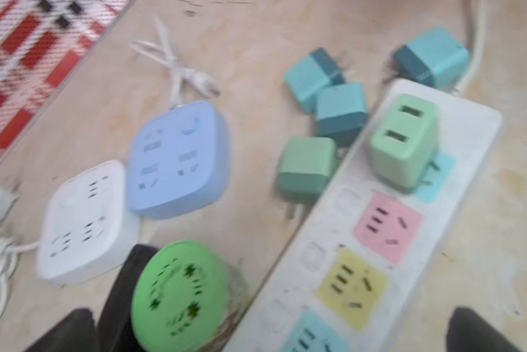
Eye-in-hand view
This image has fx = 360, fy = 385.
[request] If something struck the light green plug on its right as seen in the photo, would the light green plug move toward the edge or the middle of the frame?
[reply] The middle
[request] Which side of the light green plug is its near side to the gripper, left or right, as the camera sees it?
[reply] Left
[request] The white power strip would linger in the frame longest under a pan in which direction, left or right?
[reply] Right
